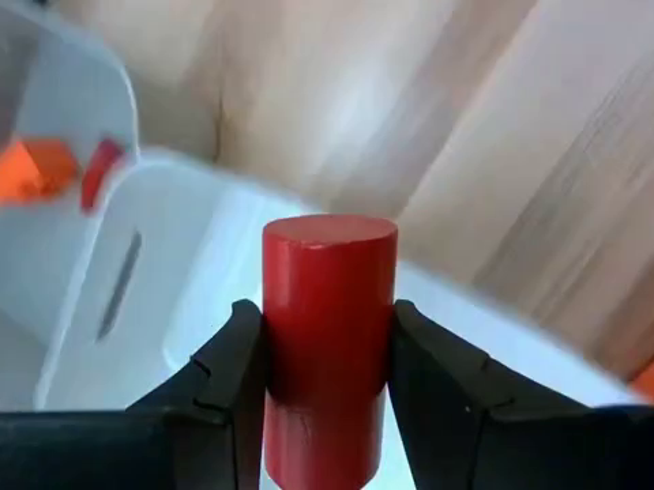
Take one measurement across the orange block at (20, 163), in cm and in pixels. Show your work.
True span ≈ 3.4 cm
Edges: (19, 140), (23, 203)
Apparent span = √((23 - 19)² + (203 - 140)²) = 63 px
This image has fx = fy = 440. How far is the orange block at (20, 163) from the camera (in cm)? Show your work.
Distance from the camera = focal length × true span / apparent span = 440 × 3.4 / 63 = 23.7 cm
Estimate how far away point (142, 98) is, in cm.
15.5
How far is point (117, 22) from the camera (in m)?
0.227
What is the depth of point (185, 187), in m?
0.201
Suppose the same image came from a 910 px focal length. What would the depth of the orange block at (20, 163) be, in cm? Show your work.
Distance from the camera = focal length × true span / apparent span = 910 × 3.4 / 63 = 49.1 cm
